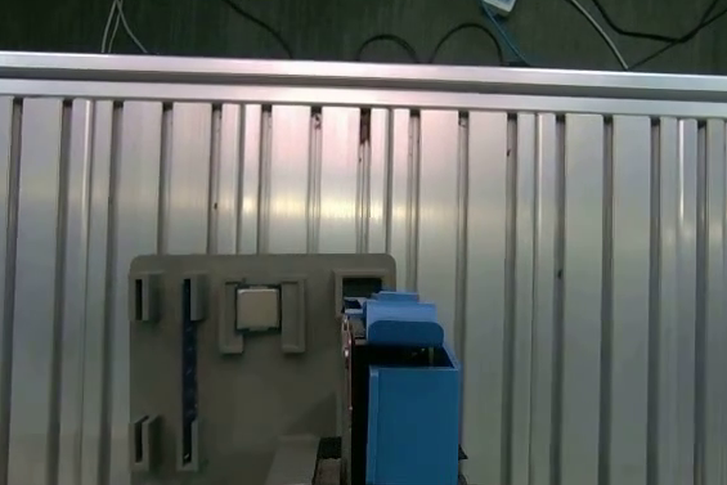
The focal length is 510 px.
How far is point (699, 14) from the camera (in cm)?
130.3
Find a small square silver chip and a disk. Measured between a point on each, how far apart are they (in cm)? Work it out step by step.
Small square silver chip: at (257, 308), depth ~ 38.9 cm
Disk: at (407, 402), depth ~ 11.2 cm
Offset across the image ~ 8.4 cm
Depth offset = 38.9 - 11.2 = 27.7 cm
Distance = sqrt(offset across the image**2 + depth offset**2) = sqrt(8.4**2 + 27.7**2) = 28.9 cm
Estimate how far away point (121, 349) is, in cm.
40.3
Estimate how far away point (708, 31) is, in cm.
130.3
